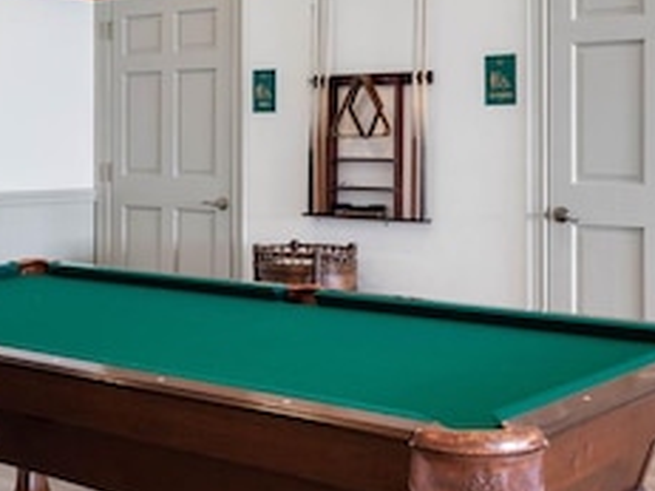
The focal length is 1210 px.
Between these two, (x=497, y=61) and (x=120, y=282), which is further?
(x=497, y=61)

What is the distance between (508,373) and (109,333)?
876 millimetres

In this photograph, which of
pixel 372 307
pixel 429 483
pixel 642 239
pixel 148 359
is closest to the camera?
pixel 429 483

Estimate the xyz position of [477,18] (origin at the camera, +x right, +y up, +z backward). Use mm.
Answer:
(613, 947, -5317)

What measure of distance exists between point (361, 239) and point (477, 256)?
0.59 meters

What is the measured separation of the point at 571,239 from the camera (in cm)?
514

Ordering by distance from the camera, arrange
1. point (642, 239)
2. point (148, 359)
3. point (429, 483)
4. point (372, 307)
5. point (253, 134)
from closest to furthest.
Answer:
point (429, 483) → point (148, 359) → point (372, 307) → point (642, 239) → point (253, 134)

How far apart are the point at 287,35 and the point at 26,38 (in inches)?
55.9

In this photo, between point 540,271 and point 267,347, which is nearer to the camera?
point 267,347

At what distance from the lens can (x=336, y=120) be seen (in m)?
5.72

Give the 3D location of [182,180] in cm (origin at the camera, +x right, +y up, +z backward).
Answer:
(-76, 34, -632)

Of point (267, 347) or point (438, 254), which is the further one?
point (438, 254)

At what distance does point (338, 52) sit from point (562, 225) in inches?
52.5

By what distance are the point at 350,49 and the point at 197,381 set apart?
382 cm

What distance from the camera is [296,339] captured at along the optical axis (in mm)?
2653

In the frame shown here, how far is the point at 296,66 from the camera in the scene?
5868mm

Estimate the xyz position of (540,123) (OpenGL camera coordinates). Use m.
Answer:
(0.85, 0.49, -5.18)

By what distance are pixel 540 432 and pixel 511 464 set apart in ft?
0.31

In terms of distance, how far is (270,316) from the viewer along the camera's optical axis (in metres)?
2.97

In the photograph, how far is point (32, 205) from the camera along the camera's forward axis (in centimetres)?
627

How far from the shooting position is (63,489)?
13.4 feet

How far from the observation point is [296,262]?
18.0 ft

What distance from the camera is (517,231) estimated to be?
206 inches
